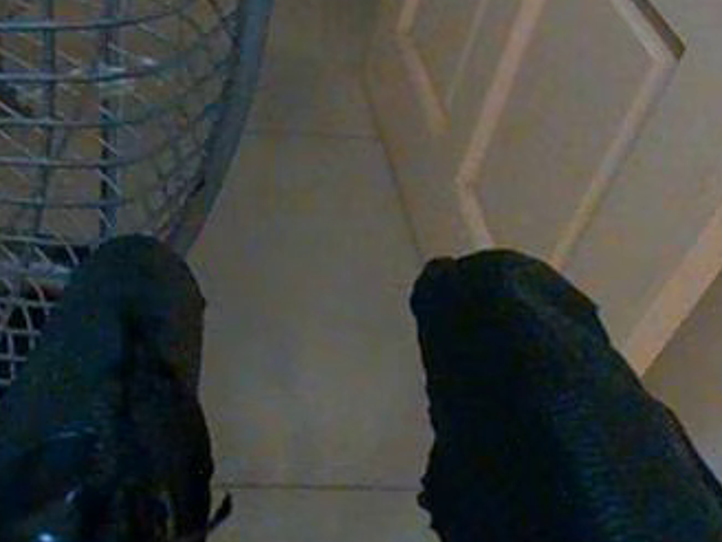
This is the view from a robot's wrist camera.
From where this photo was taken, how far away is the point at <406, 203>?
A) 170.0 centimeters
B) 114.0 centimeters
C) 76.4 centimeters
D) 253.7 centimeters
B
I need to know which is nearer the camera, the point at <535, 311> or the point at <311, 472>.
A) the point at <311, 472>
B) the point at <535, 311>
B
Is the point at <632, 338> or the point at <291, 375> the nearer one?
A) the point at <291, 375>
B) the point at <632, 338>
B
